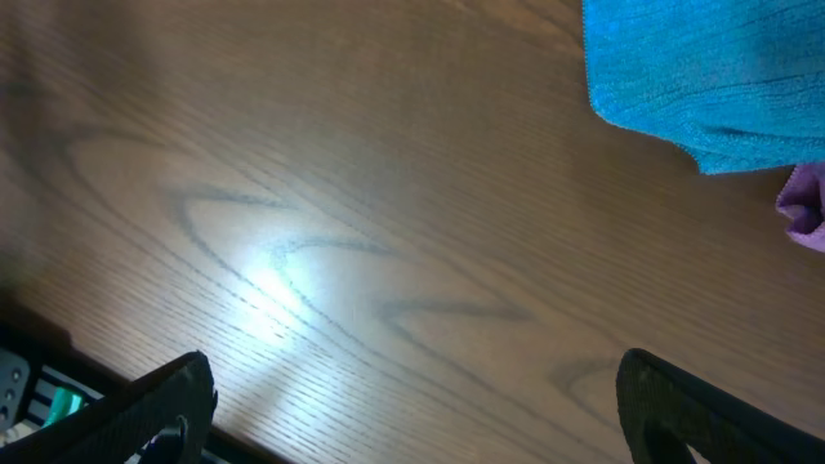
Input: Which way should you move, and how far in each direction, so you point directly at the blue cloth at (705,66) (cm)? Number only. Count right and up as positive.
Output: (17.6, 5.8)
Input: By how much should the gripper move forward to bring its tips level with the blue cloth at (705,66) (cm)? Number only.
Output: 19.5
